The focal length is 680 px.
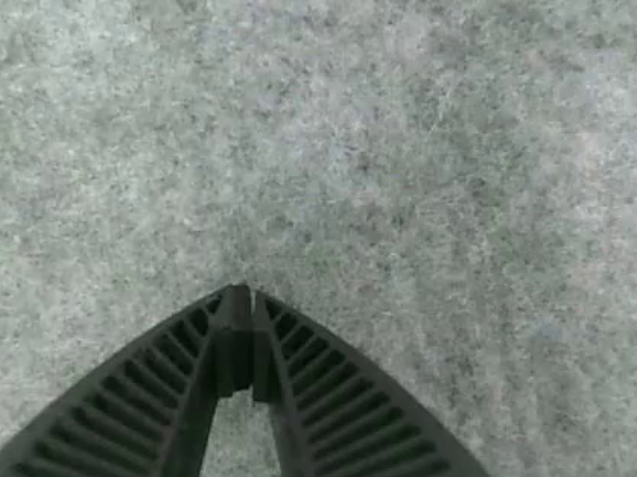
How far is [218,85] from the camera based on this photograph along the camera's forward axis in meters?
0.140

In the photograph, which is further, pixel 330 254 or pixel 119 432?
pixel 330 254

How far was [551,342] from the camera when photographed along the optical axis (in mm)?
142

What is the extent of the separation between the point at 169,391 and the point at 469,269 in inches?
2.71

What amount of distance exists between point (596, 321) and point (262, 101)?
0.268ft

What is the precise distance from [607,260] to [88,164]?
0.353 ft

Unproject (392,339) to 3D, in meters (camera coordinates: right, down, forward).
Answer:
(0.015, 0.020, 0.141)

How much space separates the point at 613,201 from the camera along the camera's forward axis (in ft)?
0.471

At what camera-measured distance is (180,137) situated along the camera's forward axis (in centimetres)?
13.9

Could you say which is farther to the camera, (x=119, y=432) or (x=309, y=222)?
(x=309, y=222)

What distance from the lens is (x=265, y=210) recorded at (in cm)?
14.0

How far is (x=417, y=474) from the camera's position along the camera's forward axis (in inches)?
3.38

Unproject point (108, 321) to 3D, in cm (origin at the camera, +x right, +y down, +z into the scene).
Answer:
(-4.2, 1.7, 13.7)

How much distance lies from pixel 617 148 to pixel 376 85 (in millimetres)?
52

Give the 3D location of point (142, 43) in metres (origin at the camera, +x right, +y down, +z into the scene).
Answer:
(-0.037, -0.041, 0.140)

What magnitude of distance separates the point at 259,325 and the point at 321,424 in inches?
1.08

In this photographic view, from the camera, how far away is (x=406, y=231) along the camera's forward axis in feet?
0.465

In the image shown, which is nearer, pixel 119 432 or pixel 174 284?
pixel 119 432

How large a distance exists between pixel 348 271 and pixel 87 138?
60 mm

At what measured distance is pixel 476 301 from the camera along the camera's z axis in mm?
142

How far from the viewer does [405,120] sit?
0.142 metres
